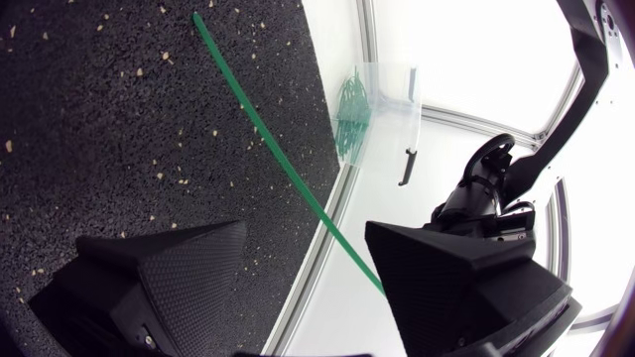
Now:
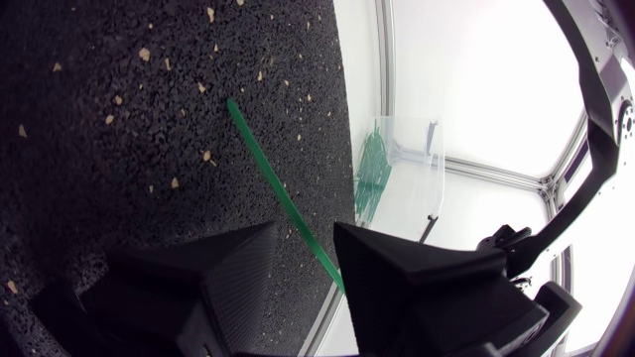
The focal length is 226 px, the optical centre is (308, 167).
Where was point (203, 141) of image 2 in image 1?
[163, 45]
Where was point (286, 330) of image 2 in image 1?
[263, 263]
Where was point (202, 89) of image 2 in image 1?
[163, 11]
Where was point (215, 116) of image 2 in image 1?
[173, 28]
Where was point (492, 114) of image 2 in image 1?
[477, 63]
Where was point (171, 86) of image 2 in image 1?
[141, 9]
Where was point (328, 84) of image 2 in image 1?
[285, 18]
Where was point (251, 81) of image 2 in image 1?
[203, 7]
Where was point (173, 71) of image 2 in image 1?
[143, 0]
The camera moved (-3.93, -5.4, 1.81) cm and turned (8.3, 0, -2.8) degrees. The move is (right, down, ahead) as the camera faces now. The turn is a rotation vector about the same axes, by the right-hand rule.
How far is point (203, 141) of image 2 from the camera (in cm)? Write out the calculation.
Same point in image 1: (163, 45)
Lens distortion: too large to triangulate
Depth ≈ 9.9 cm
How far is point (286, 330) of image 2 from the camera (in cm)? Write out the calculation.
Same point in image 1: (263, 263)
Lens distortion: too large to triangulate
Depth ≈ 25.0 cm
